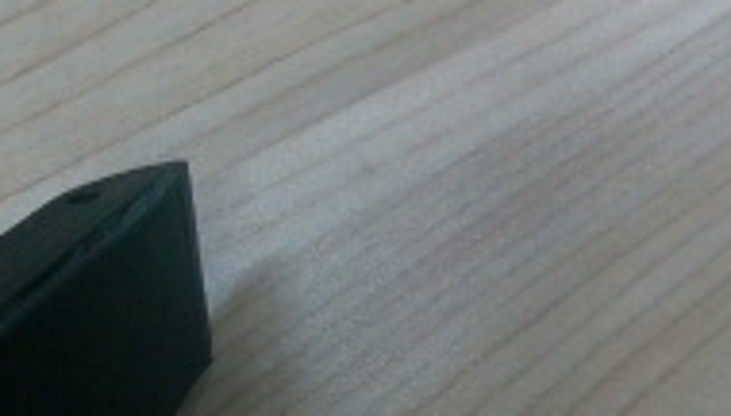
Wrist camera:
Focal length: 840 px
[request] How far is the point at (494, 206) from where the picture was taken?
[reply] approximately 4.1 inches
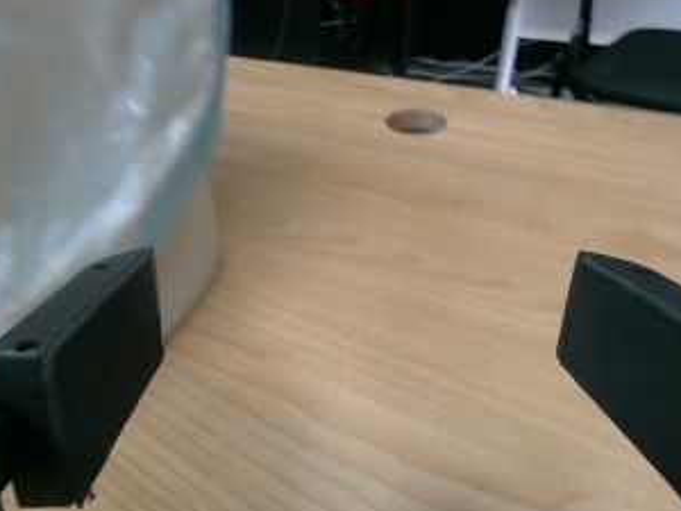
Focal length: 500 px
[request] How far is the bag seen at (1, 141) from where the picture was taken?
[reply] approximately 5.0 inches
